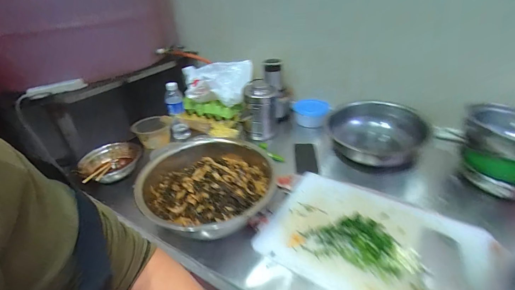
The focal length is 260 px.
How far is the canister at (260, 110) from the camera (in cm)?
101.9
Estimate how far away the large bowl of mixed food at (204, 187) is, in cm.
73.5
